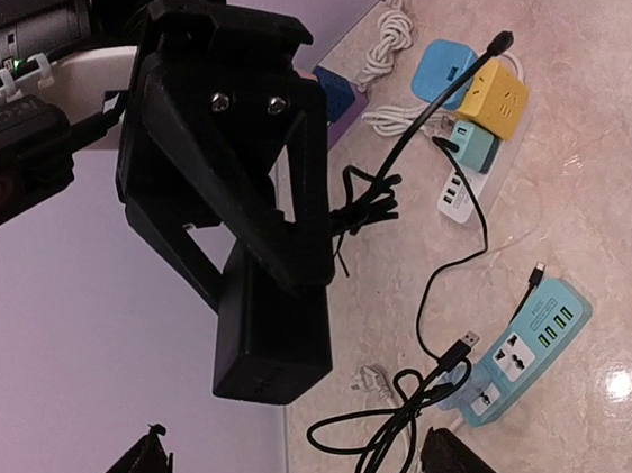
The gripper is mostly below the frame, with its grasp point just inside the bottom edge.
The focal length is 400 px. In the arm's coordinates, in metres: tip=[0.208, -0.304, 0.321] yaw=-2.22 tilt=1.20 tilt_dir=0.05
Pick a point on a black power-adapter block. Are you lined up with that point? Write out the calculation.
Black power-adapter block: pixel (272, 335)
Where the gripper would land if lowered straight down: (615, 373)
Error right in the picture: about -0.004 m
Error up in the picture: about 0.032 m
Picture right, in the arm's axes = (cos(yaw), sin(yaw)) = (cos(-2.22), sin(-2.22)) = (-0.605, -0.797)
Picture up, in the arm's axes = (-sin(yaw), cos(yaw)) = (0.797, -0.605)
Move = error right * picture right + error up * picture up = -0.004 * (-0.605, -0.797) + 0.032 * (0.797, -0.605) = (0.028, -0.016) m
New position = tip + move = (0.208, -0.304) + (0.028, -0.016) = (0.236, -0.320) m
Distance to move = sqrt(0.028^2 + (-0.016)^2) = 0.032 m
Lined up (within 0.02 m)? 0.032 >= 0.02, so no
